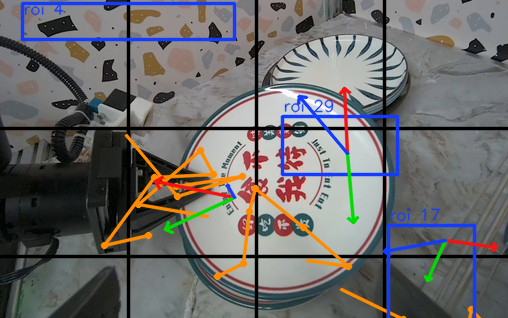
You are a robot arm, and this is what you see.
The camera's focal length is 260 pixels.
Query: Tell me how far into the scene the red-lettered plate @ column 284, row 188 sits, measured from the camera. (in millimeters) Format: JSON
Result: {"answer_mm": 267}
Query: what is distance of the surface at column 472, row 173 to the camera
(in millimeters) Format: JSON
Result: {"answer_mm": 299}
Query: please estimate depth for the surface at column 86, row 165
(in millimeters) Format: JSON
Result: {"answer_mm": 219}
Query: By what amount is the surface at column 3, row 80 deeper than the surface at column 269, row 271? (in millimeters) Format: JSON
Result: {"answer_mm": 204}
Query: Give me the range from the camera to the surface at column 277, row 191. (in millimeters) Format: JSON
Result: {"answer_mm": 268}
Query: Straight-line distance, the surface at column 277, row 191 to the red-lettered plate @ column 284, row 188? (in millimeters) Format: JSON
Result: {"answer_mm": 7}
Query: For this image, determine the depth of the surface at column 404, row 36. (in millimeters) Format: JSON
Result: {"answer_mm": 499}
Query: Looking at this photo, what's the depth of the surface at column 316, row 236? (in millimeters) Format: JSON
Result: {"answer_mm": 236}
